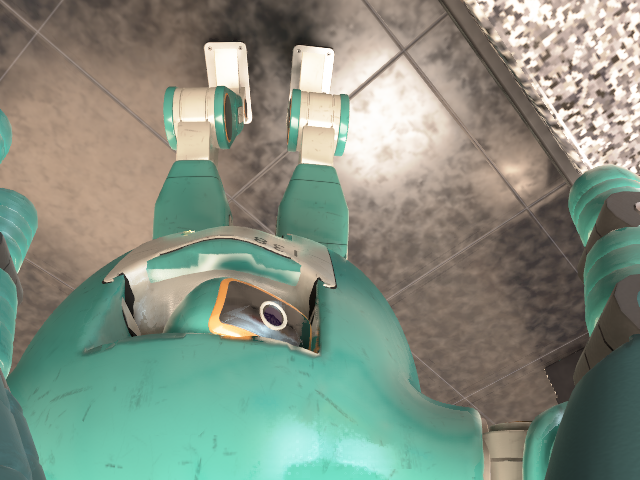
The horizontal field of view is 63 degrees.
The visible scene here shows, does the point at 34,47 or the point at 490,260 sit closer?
the point at 34,47

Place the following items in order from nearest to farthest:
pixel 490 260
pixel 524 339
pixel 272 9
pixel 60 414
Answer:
pixel 60 414, pixel 272 9, pixel 490 260, pixel 524 339

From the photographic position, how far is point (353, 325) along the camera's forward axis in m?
0.413

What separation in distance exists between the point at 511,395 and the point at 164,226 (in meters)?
1.670

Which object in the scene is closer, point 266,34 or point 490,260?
point 266,34

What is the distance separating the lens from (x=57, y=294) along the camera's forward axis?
1633 millimetres

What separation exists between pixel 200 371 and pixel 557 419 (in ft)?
0.708

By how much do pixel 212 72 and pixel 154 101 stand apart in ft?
0.575

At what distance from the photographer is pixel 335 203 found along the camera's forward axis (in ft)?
2.625

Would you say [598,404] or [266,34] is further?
[266,34]

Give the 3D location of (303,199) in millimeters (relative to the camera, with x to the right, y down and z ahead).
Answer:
(-25, -62, 796)

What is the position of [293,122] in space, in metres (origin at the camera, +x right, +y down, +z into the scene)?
(-0.043, -0.190, 0.843)

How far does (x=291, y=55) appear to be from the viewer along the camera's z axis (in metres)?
1.240

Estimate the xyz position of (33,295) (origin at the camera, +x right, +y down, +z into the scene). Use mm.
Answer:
(-898, 174, 1633)

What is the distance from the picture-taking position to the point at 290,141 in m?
0.861

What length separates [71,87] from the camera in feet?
4.153

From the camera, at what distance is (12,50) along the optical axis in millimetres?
1212

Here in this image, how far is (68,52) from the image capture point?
1219 mm

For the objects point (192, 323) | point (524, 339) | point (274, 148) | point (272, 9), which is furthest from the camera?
point (524, 339)

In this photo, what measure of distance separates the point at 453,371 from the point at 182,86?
1342 mm

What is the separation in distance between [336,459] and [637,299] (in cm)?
27.6

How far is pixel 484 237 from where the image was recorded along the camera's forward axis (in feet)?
5.124

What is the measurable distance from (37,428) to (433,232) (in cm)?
133.1
